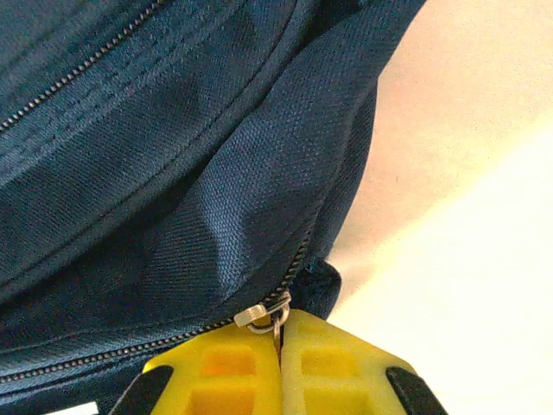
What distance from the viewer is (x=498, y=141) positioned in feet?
0.437

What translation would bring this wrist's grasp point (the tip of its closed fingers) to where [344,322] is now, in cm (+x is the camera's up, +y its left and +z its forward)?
(-1.5, -2.8, 5.0)

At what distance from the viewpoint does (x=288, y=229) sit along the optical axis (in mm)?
88

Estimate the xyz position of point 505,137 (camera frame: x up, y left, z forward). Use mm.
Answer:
(28, -91, 133)

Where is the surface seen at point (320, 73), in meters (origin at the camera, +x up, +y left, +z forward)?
(0.036, -0.012, 0.090)

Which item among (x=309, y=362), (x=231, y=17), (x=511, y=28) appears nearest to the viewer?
(x=309, y=362)

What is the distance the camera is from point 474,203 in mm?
136

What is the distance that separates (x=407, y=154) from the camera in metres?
0.136

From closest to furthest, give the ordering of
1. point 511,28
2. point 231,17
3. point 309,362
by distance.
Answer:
point 309,362
point 231,17
point 511,28

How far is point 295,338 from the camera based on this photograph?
75 millimetres

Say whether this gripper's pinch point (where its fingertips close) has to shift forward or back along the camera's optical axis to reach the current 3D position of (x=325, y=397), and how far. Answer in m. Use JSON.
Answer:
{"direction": "back", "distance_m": 0.035}

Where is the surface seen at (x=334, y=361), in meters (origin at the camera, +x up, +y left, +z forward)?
(-0.033, -0.013, 0.072)

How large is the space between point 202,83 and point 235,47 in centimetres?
1.4

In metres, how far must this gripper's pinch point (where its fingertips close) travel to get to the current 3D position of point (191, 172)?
0.053

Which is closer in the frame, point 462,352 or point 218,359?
point 218,359

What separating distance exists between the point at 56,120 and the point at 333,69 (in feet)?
0.265

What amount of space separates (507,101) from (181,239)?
133 millimetres

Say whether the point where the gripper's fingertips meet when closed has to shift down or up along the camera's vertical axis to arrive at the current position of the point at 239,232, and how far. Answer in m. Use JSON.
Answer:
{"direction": "up", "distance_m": 0.027}

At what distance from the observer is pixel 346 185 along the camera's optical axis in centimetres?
10.9

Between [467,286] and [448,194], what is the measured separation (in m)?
0.039

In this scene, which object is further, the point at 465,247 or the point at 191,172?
the point at 465,247

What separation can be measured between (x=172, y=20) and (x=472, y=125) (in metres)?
0.116

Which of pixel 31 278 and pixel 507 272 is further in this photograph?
pixel 507 272

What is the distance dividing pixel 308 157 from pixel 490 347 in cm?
12.0

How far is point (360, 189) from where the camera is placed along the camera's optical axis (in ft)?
0.456

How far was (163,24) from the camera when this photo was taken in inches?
3.82

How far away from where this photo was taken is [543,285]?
0.448 feet
